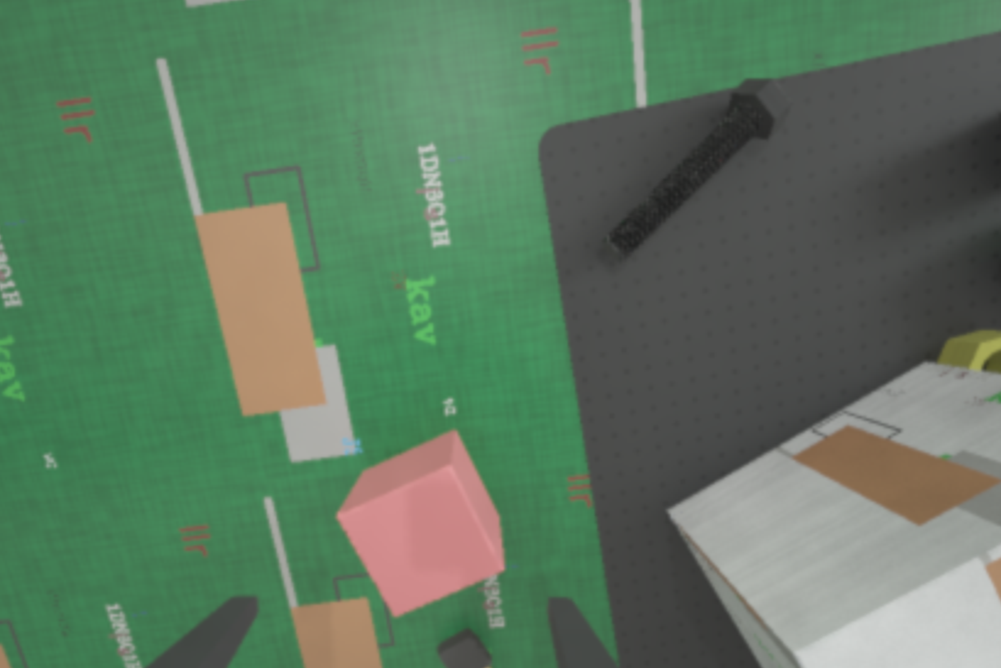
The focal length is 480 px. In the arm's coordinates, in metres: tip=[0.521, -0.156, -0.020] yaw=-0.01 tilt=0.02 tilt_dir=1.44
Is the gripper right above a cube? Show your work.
Cube: at (424, 524)
Spot straight below the gripper: (413, 556)
Gap right in the image ≈ 0.004 m
Gap up in the image ≈ 0.012 m
Image right, in the arm's axes = (cos(yaw), sin(yaw)) = (cos(-0.01), sin(-0.01)) = (1.000, -0.010)
Image up, in the arm's axes = (-sin(yaw), cos(yaw)) = (0.010, 1.000)
Move = gap right * image right + gap up * image up = 0.004 * (1.000, -0.010) + 0.012 * (0.010, 1.000) = (0.004, 0.012) m
New position = tip + move = (0.521, -0.156) + (0.004, 0.012) = (0.525, -0.144) m
Distance to move = sqrt(0.004^2 + 0.012^2) = 0.013 m
Lined up (within 0.02 m)? 0.013 < 0.02, so yes
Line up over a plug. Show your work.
Plug: at (468, 659)
Spot straight below the gripper: (413, 556)
Gap right in the image ≈ 0.020 m
Gap up in the image ≈ -0.074 m
Image right, in the arm's axes = (cos(yaw), sin(yaw)) = (cos(-0.01), sin(-0.01)) = (1.000, -0.010)
Image up, in the arm's axes = (-sin(yaw), cos(yaw)) = (0.010, 1.000)
Move = gap right * image right + gap up * image up = 0.020 * (1.000, -0.010) + (-0.074) * (0.010, 1.000) = (0.019, -0.074) m
New position = tip + move = (0.521, -0.156) + (0.019, -0.074) = (0.540, -0.230) m
Distance to move = sqrt(0.019^2 + (-0.074)^2) = 0.076 m
Lined up already (within 0.02 m)? 0.076 >= 0.02, so no
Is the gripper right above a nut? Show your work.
Nut: at (987, 341)
Spot straight below the gripper: (413, 556)
Gap right in the image ≈ 0.219 m
Gap up in the image ≈ 0.074 m
Image right, in the arm's axes = (cos(yaw), sin(yaw)) = (cos(-0.01), sin(-0.01)) = (1.000, -0.010)
Image up, in the arm's axes = (-sin(yaw), cos(yaw)) = (0.010, 1.000)
Move = gap right * image right + gap up * image up = 0.219 * (1.000, -0.010) + 0.074 * (0.010, 1.000) = (0.220, 0.072) m
New position = tip + move = (0.521, -0.156) + (0.220, 0.072) = (0.741, -0.084) m
Distance to move = sqrt(0.220^2 + 0.072^2) = 0.231 m
Lined up (within 0.02 m)? 0.231 >= 0.02, so no
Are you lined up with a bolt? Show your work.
Bolt: at (747, 118)
Spot straight below the gripper: (413, 556)
Gap right in the image ≈ 0.115 m
Gap up in the image ≈ 0.151 m
Image right, in the arm's axes = (cos(yaw), sin(yaw)) = (cos(-0.01), sin(-0.01)) = (1.000, -0.010)
Image up, in the arm's axes = (-sin(yaw), cos(yaw)) = (0.010, 1.000)
Move = gap right * image right + gap up * image up = 0.115 * (1.000, -0.010) + 0.151 * (0.010, 1.000) = (0.117, 0.150) m
New position = tip + move = (0.521, -0.156) + (0.117, 0.150) = (0.638, -0.006) m
Distance to move = sqrt(0.117^2 + 0.150^2) = 0.190 m
Lined up (within 0.02 m)? 0.190 >= 0.02, so no
